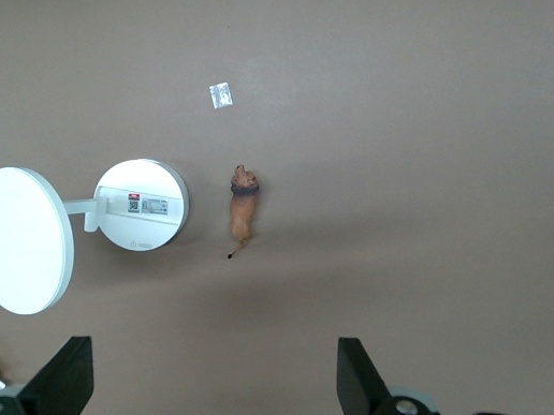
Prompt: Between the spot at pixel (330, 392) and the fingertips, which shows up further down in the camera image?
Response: the spot at pixel (330, 392)

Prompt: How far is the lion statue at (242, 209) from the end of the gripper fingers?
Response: roughly 13.4 in

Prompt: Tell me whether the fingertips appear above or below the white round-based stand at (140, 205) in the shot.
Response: below

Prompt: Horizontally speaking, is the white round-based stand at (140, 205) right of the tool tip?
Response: nope

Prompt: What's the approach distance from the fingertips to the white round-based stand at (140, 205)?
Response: roughly 14.8 in

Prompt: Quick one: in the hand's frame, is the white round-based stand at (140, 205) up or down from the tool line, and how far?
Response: 0.4 in up

